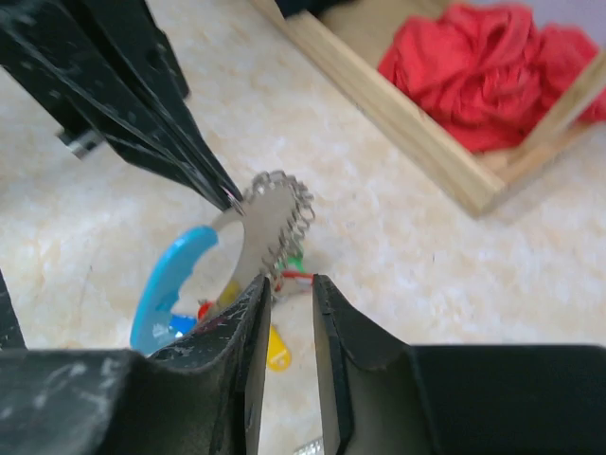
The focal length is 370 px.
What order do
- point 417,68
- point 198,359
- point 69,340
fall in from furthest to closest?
point 417,68
point 69,340
point 198,359

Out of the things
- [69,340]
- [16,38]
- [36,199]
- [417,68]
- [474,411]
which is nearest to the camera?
[474,411]

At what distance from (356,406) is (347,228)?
338mm

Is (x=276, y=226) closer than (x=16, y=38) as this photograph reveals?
No

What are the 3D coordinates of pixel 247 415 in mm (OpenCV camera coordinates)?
(-13, 42, 84)

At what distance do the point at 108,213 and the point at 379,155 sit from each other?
307 mm

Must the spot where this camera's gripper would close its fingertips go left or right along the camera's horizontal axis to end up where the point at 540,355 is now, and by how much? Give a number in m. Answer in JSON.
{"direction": "right", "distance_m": 0.026}

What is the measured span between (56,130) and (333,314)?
18.44 inches

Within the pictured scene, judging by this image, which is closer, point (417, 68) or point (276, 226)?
point (276, 226)

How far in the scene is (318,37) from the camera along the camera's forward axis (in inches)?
18.66

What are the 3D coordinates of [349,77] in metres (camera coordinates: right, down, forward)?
(0.059, -0.191, 0.460)

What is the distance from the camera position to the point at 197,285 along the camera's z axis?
1.147ft

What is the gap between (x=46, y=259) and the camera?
1.158ft

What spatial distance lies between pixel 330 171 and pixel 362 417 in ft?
1.26

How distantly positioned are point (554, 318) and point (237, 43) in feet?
1.71

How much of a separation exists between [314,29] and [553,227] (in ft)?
1.22

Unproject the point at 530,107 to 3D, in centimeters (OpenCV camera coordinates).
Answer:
(26.3, -14.2, 42.3)

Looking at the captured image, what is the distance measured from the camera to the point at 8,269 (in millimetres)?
346

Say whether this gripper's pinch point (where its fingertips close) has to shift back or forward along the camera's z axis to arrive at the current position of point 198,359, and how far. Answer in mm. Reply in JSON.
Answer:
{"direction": "back", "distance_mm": 82}

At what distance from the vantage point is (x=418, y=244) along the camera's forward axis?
38.7 cm

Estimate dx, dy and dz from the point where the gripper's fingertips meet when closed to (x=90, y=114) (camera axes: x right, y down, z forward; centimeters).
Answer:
(-10.4, -7.9, 3.7)

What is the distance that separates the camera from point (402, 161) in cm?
44.1

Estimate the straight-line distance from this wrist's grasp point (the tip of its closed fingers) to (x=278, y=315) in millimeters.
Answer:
201

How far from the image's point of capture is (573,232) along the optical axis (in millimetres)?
407

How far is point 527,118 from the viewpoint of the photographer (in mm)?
432

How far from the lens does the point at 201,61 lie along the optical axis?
0.51 metres

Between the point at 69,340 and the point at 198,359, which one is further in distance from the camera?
the point at 69,340
